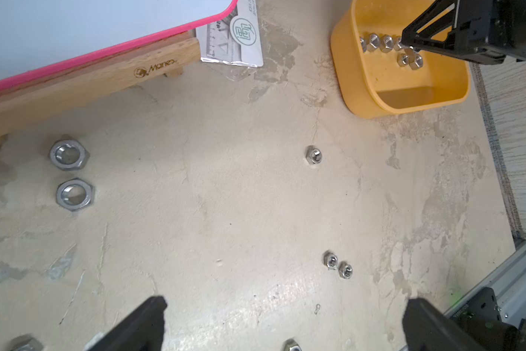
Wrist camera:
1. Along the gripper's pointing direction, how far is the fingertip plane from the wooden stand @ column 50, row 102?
That'd be 11.2 centimeters.
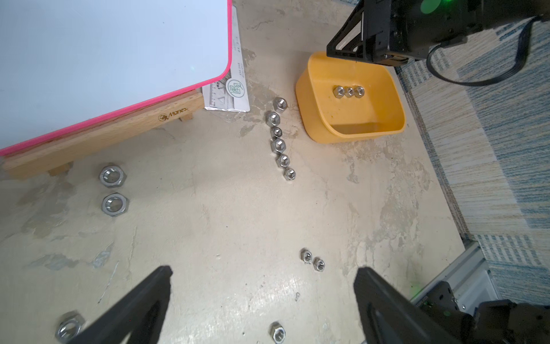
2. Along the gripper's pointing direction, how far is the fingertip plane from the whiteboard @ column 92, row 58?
That'd be 12.7 centimeters.
